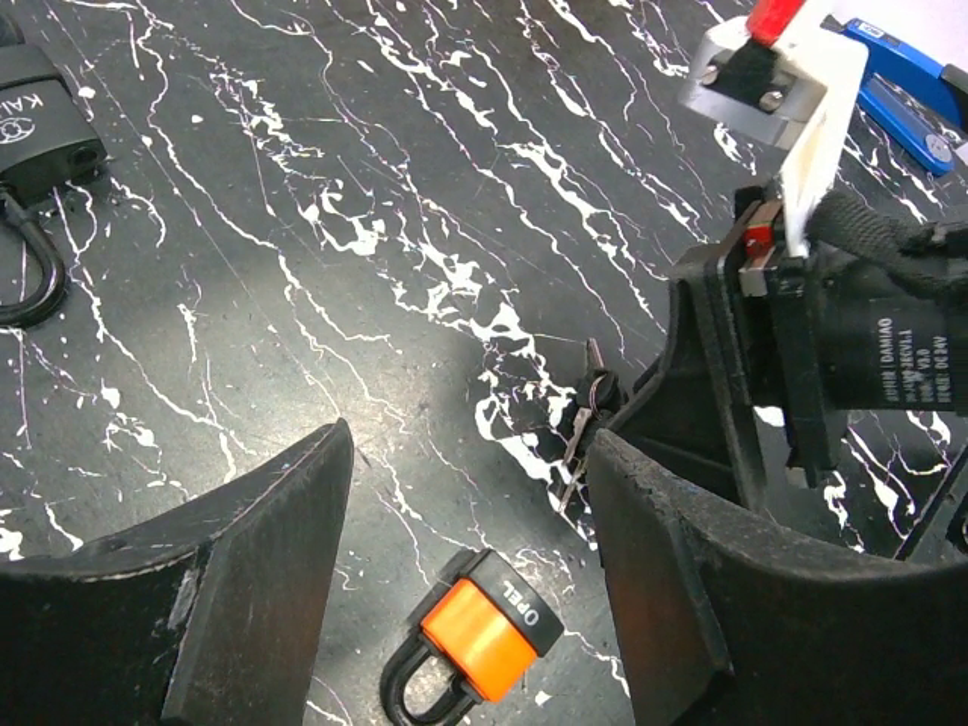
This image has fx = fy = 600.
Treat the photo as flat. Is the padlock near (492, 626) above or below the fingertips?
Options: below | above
below
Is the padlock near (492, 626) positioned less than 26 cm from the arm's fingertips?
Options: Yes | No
Yes
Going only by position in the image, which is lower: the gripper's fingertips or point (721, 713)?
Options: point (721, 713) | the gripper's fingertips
point (721, 713)
